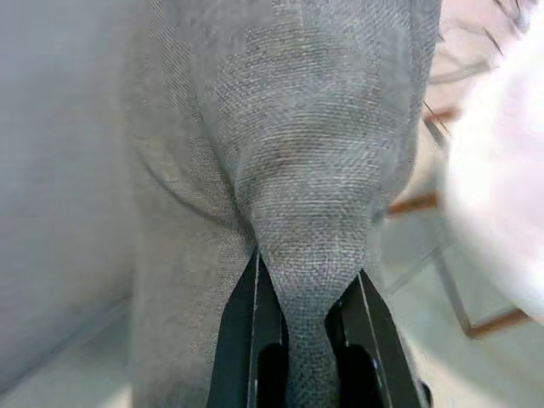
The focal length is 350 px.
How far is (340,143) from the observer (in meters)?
0.073

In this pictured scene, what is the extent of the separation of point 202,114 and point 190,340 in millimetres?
73

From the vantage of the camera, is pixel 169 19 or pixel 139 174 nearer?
pixel 169 19

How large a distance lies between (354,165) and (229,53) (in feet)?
0.131

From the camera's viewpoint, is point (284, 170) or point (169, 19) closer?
point (284, 170)

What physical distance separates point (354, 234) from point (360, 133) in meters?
0.022

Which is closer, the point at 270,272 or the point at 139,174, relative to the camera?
the point at 270,272

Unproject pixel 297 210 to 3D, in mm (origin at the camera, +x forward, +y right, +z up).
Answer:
(70, 4, -1)

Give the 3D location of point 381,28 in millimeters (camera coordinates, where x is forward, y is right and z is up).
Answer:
(81, 24, 41)

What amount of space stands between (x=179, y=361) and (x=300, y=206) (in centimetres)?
7.8

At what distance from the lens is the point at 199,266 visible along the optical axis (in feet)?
0.400

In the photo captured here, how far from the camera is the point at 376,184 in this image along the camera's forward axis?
74 millimetres

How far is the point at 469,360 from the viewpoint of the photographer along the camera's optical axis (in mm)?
823

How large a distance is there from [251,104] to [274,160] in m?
0.015

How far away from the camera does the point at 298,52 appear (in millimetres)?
76

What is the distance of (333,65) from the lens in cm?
7.6

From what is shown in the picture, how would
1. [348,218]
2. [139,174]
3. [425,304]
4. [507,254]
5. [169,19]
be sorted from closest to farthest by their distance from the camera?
[348,218] → [169,19] → [139,174] → [507,254] → [425,304]

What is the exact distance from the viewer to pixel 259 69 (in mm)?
78

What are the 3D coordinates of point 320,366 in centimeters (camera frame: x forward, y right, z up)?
(7.0, 0.9, -3.3)

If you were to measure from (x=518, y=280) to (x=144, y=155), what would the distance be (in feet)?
1.376

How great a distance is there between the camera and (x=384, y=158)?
3.02 inches

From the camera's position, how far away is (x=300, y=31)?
0.077 metres

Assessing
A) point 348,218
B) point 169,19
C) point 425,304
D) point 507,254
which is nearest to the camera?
point 348,218
